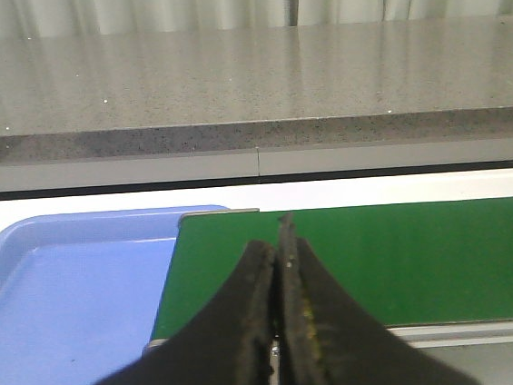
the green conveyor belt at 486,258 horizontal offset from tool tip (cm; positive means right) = +17.4
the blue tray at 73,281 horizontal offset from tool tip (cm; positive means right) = -19.9
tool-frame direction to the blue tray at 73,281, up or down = down
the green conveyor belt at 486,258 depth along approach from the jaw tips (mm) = 217
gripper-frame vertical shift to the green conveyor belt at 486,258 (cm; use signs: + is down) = +12.5
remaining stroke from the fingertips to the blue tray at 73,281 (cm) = 29.1
